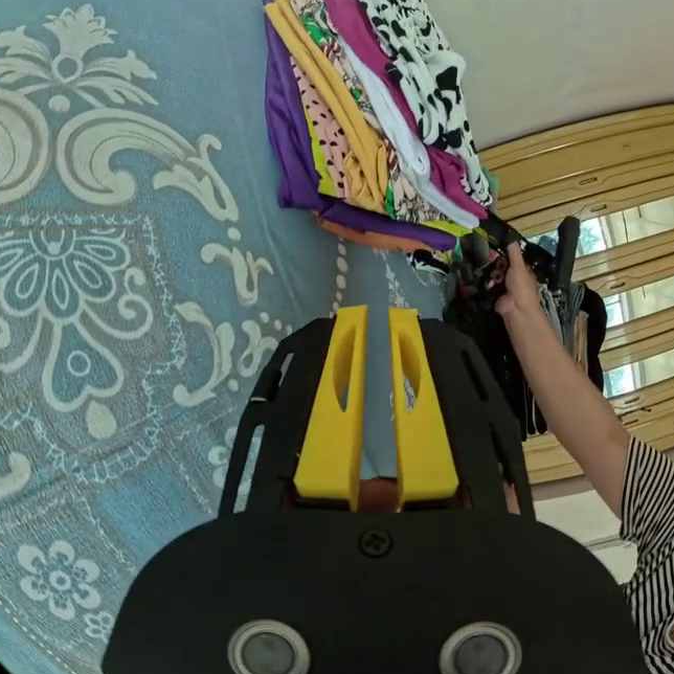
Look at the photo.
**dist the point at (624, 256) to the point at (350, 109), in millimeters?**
About 1563 millimeters, straight-line.

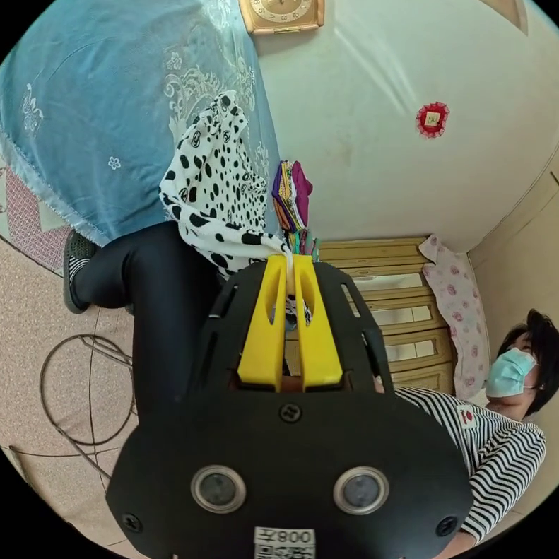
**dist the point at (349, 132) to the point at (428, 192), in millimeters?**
About 1033 millimeters, straight-line.

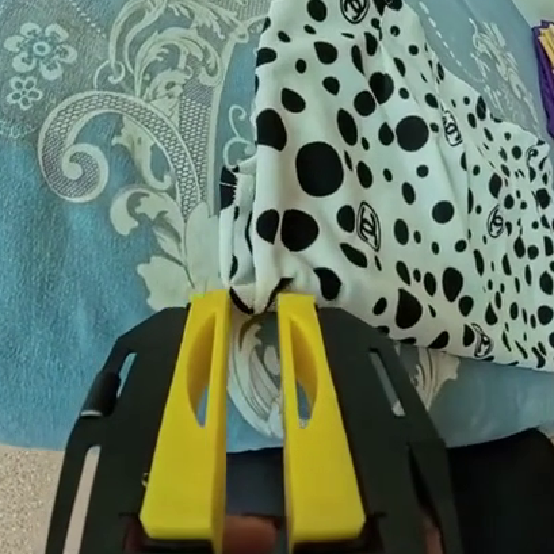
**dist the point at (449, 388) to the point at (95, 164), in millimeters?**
About 331 millimeters, straight-line.

